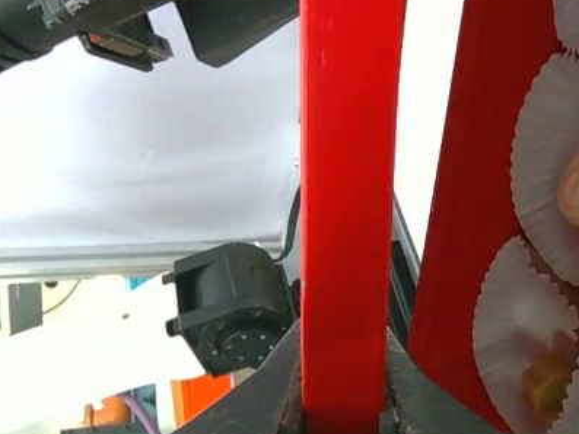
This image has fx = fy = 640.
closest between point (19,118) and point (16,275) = point (19,118)
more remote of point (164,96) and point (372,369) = point (164,96)
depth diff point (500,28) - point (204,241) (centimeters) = -57.3
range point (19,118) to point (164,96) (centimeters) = 14.1
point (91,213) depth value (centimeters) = 76.9
